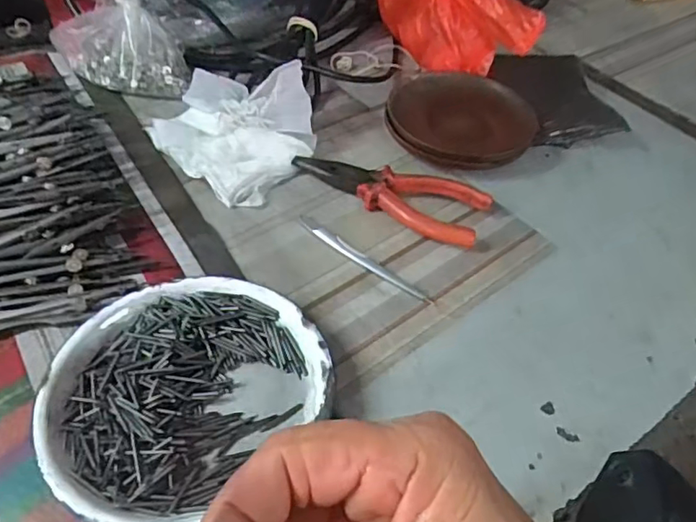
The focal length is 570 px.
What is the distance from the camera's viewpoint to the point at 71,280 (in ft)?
1.05

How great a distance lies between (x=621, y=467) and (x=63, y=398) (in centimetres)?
24.0

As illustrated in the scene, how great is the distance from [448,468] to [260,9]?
0.47 meters

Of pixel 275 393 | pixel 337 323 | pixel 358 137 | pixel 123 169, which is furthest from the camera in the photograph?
pixel 358 137

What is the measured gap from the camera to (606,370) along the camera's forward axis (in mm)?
317

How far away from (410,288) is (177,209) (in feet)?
0.53

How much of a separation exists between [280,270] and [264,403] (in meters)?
0.09

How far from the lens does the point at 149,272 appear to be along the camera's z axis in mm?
339

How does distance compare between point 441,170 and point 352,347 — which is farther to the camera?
point 441,170

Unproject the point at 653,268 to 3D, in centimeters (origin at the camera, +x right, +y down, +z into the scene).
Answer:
(20.7, 0.5, 37.8)

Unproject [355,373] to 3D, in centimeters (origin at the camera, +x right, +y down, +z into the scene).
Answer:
(0.4, 6.0, 30.2)

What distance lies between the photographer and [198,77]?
1.479 feet

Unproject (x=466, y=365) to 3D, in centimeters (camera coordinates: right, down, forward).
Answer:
(6.6, 5.8, 31.1)

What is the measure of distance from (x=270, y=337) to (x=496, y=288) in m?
0.14

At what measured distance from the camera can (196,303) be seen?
31.1cm

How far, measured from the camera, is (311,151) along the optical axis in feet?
1.36

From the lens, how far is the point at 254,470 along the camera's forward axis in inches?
5.79

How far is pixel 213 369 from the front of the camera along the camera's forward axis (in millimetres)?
287

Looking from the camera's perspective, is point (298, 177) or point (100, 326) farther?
point (298, 177)

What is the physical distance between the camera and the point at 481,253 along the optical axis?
0.37 metres

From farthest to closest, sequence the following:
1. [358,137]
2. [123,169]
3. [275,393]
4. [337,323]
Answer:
[358,137] > [123,169] > [337,323] > [275,393]

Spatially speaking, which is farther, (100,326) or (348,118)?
(348,118)

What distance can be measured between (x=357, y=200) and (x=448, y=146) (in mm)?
99
